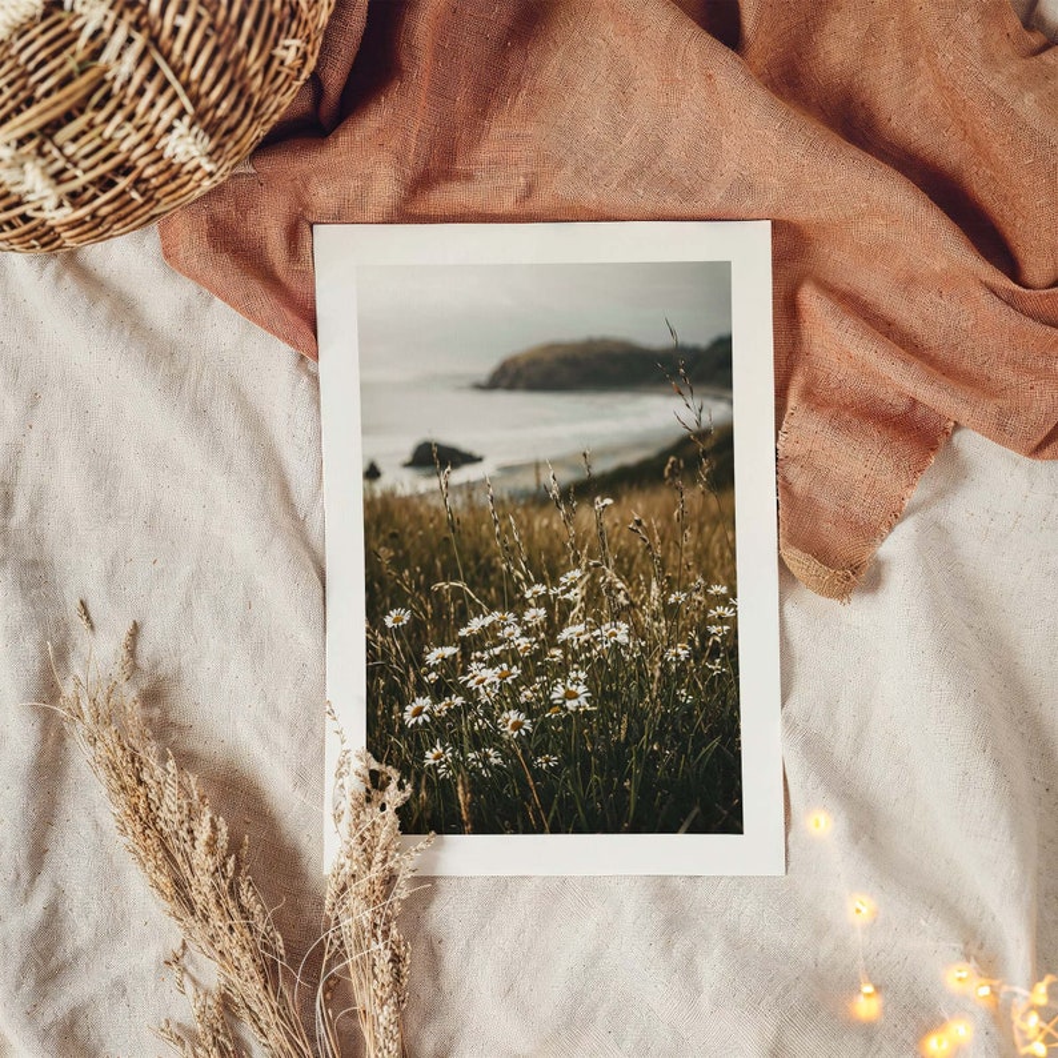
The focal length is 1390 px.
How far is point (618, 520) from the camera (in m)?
0.63
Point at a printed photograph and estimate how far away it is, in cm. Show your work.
Position in the image: (552, 545)
Edge pixels: (532, 265), (572, 829)
Size in the image = √((572 - 532)² + (829 - 265)²) = 565 px
True size ≈ 25.8 cm
Depth = focal length · true size / size in the image = 1390 · 25.8 / 565 = 63.5 cm
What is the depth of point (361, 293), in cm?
63.1
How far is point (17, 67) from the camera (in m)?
0.51
